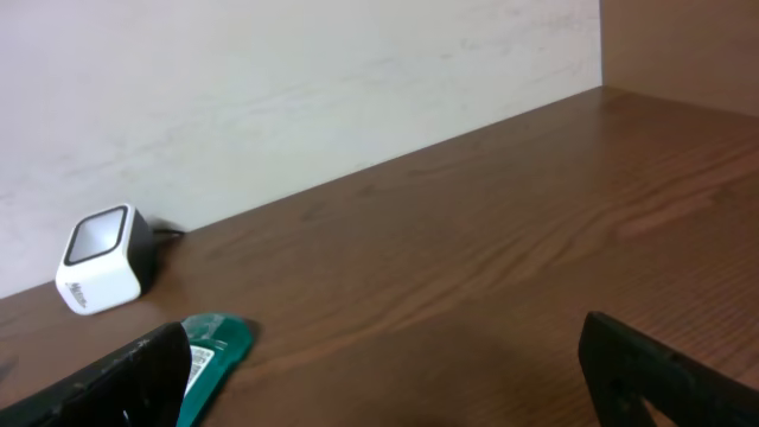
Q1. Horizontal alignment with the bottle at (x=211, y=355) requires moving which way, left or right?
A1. left

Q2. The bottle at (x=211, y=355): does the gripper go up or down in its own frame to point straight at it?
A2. down

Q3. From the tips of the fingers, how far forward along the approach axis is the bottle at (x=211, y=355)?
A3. 0.167 metres

